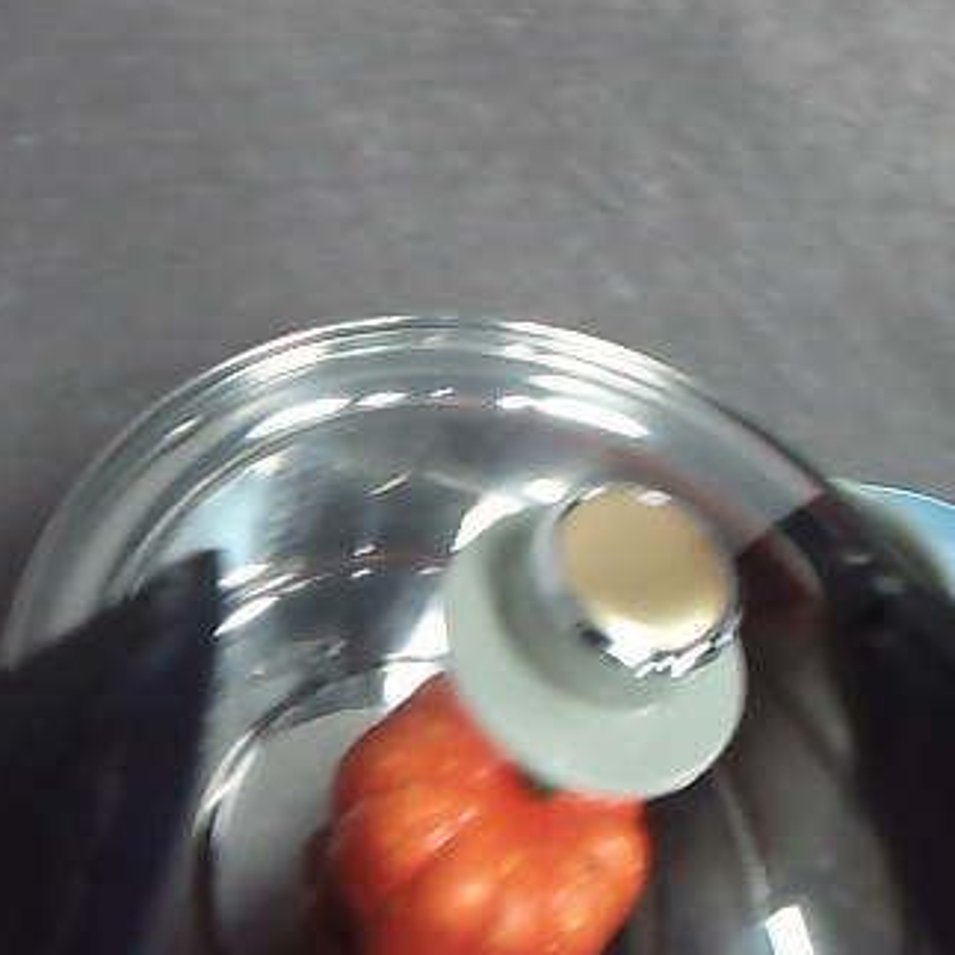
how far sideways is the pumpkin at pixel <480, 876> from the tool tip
Left: 1.1 cm.
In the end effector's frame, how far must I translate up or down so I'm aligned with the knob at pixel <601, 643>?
Down: 7.7 cm.
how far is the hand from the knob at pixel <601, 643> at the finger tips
Roughly 13.1 cm.
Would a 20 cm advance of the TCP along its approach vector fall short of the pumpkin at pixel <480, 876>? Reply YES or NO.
NO.
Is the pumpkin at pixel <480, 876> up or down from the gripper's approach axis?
Down.
